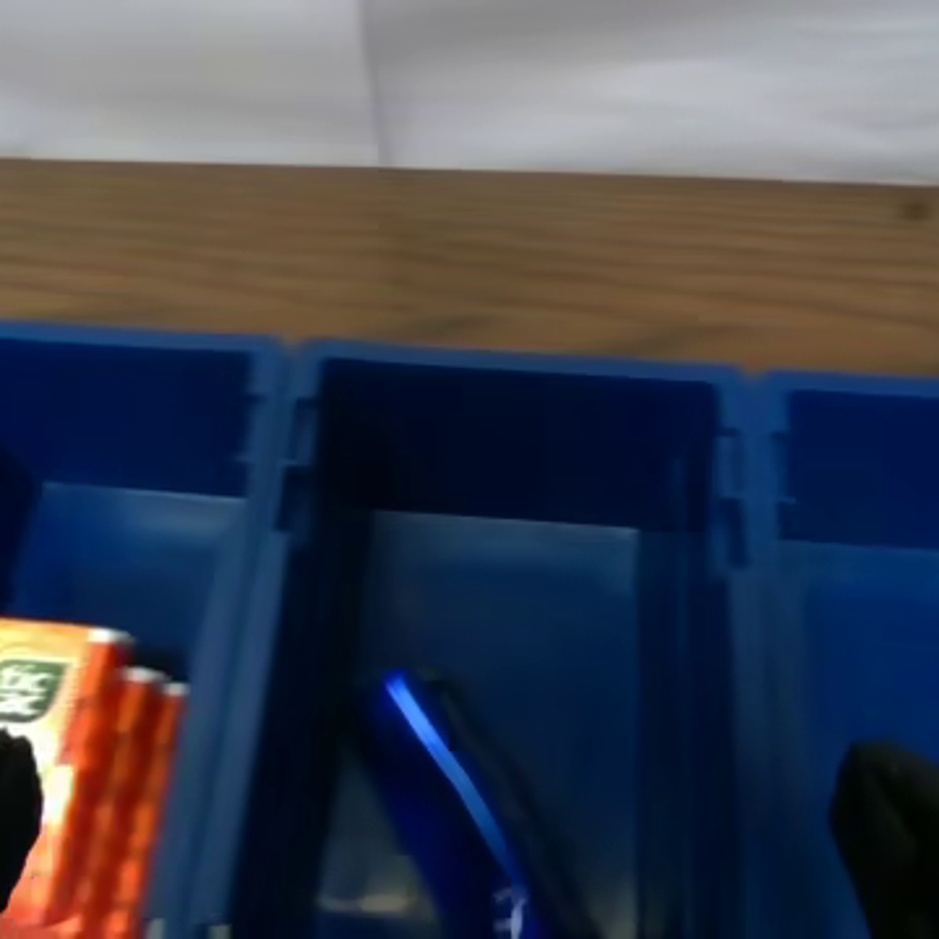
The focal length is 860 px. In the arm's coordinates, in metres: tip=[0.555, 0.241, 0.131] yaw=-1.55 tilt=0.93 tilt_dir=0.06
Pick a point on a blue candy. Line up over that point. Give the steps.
Blue candy: pixel (449, 757)
Where the gripper would land: (464, 801)
Gap right in the picture ≈ -0.003 m
Gap up in the picture ≈ 0.009 m
Picture right, in the arm's axes = (cos(yaw), sin(yaw)) = (cos(-1.55), sin(-1.55)) = (0.021, -1.000)
Picture up, in the arm's axes = (-sin(yaw), cos(yaw)) = (1.000, 0.021)
Move = gap right × picture right + gap up × picture up = -0.003 × (0.021, -1.000) + 0.009 × (1.000, 0.021) = (0.009, 0.003) m
New position = tip + move = (0.555, 0.241) + (0.009, 0.003) = (0.564, 0.244) m
Distance to move = √(0.009² + 0.003²) = 0.009 m
Lined up to begin with (within 0.02 m)? 0.009 < 0.02, so yes
